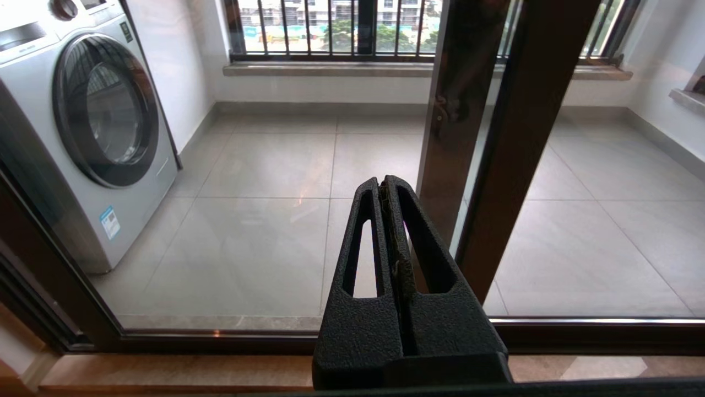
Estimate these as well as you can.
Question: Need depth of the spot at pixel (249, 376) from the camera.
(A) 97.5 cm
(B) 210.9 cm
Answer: A

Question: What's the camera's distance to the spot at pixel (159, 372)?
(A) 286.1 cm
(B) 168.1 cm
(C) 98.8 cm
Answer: C

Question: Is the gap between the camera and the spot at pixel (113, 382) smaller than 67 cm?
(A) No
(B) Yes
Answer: A

